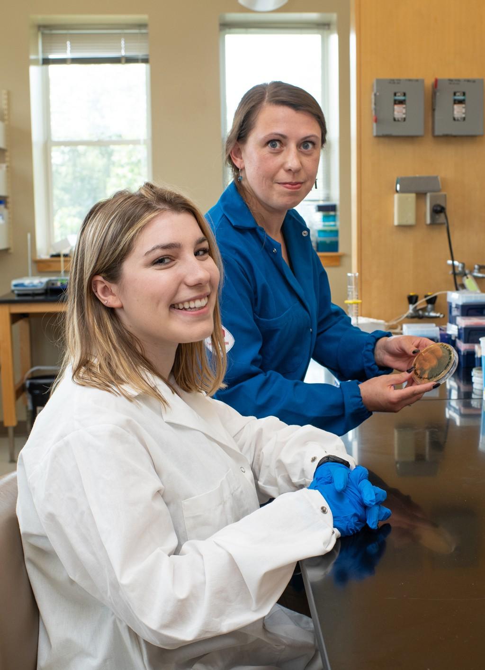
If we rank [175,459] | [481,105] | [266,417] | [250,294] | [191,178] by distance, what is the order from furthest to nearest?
[191,178]
[481,105]
[250,294]
[266,417]
[175,459]

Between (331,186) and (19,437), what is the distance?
115 inches

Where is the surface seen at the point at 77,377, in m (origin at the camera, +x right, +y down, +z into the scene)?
(-0.24, 0.06, 1.01)

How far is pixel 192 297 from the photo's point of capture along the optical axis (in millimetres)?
1084

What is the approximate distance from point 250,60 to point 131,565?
5043 mm

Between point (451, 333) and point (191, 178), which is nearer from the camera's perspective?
point (451, 333)

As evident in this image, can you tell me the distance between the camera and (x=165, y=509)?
35.9 inches

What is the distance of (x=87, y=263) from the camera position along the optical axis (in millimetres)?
1088

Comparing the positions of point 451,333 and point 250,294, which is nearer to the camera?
point 250,294

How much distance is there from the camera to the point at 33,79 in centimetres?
505

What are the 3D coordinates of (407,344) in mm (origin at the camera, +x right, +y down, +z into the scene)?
(403, 24, 1699)

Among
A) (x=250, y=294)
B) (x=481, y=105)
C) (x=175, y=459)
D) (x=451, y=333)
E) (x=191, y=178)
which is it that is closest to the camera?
(x=175, y=459)

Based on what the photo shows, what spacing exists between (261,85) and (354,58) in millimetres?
1521

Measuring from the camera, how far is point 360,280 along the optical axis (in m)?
3.07

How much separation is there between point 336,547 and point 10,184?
4713 mm

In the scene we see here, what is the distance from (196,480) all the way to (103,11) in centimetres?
472

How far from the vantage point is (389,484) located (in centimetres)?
116

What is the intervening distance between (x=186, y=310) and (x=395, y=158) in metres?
2.20

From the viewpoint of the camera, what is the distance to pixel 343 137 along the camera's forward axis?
5.14 metres

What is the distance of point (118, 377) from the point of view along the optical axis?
1.03 m

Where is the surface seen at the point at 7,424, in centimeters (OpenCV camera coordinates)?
(-137, 52, 404)

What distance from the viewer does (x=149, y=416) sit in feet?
3.36

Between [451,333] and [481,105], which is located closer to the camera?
[451,333]
